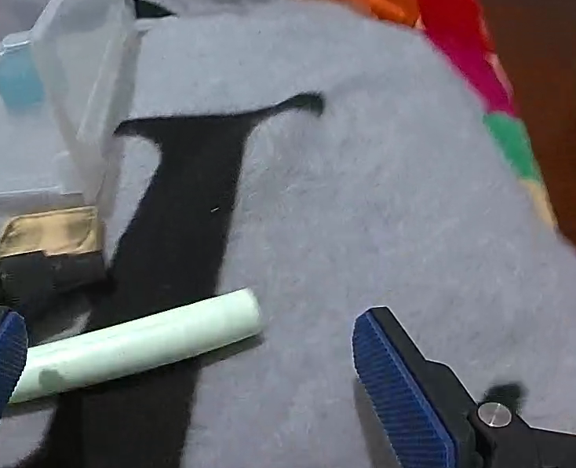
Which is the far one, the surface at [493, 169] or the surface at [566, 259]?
surface at [493, 169]

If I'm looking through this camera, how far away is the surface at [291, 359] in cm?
15.0

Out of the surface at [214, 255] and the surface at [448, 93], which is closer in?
surface at [214, 255]

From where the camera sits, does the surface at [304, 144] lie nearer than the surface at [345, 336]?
no

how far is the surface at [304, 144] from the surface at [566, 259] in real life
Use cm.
12.5

